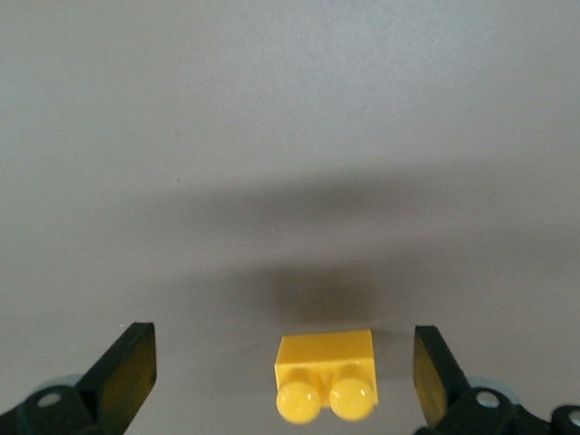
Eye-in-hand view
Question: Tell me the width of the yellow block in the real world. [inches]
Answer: 2.3 in

